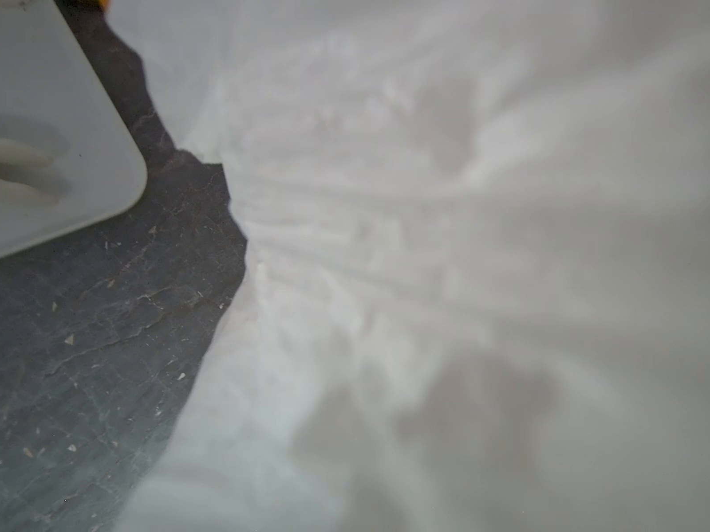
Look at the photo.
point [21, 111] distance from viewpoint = 212 millimeters
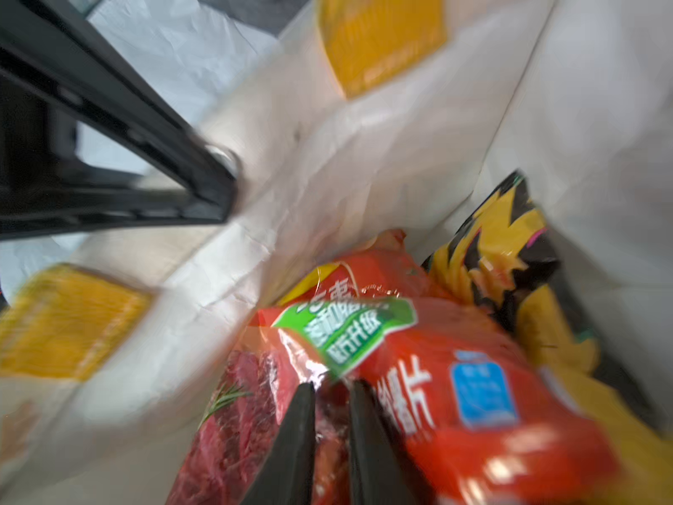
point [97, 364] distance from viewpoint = 115 millimeters
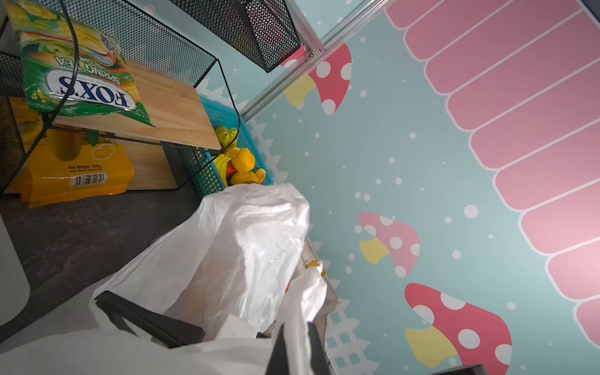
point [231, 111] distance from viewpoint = 829 millimeters
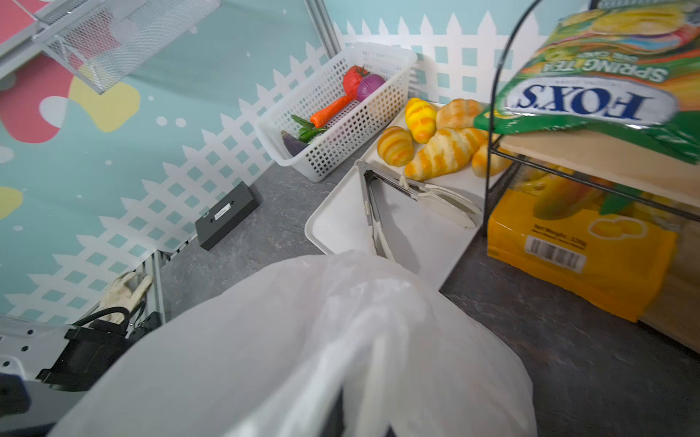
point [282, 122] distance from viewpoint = 651 millimeters
